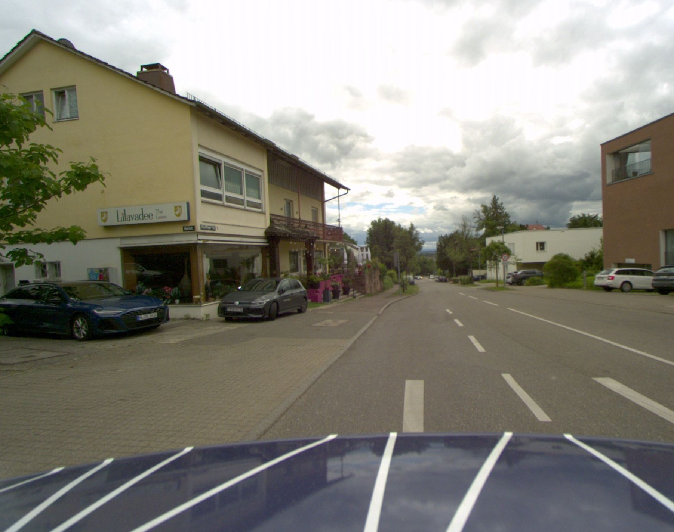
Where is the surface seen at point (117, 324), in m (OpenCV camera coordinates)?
(-5.08, 1.40, 9.19)

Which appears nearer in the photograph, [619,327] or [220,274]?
[619,327]

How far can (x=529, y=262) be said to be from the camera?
4846 centimetres

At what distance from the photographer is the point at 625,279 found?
17.2 meters

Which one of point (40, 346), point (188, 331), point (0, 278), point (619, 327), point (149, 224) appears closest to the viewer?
point (619, 327)

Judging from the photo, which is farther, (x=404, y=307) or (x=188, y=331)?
(x=404, y=307)

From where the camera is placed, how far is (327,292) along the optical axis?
65.6 feet

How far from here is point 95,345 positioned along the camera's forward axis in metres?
9.50

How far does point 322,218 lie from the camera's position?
25.9 m

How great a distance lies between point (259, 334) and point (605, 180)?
1123 inches

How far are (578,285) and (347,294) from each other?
60.5ft

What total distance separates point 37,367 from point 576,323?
41.0 feet

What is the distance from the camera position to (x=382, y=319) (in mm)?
12517

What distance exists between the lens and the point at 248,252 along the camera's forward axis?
600 inches

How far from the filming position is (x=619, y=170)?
22.7 meters

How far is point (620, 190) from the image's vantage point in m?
22.3

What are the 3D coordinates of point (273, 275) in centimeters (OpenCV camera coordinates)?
(-268, 44, 1612)

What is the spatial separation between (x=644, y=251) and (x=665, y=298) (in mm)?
9992

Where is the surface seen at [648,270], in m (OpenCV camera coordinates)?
(22.02, 0.31, 20.66)

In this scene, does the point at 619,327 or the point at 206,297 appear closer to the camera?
the point at 619,327

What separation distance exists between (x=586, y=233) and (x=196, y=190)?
51333mm

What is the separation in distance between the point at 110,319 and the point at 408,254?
2436 centimetres

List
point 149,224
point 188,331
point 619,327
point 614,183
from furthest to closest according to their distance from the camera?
1. point 614,183
2. point 149,224
3. point 188,331
4. point 619,327
